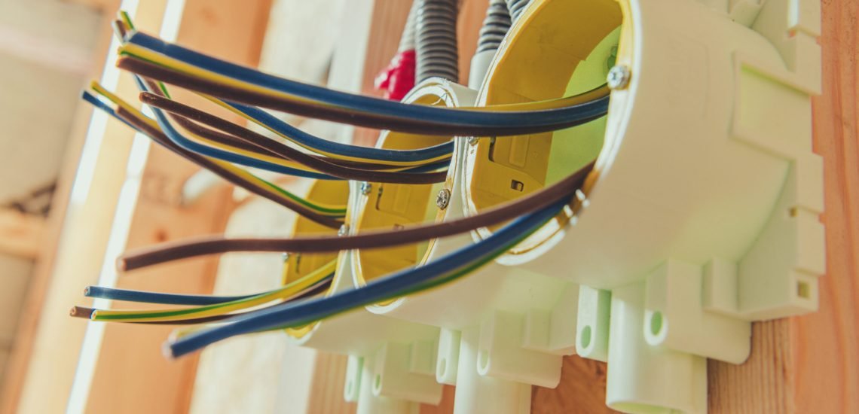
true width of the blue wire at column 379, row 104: 0.3 centimeters
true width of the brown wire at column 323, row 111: 0.3 centimeters
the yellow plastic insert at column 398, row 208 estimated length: 7.1 centimeters
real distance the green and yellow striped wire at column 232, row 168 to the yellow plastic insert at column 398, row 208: 7.5 centimeters
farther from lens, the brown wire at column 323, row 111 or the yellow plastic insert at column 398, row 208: The yellow plastic insert
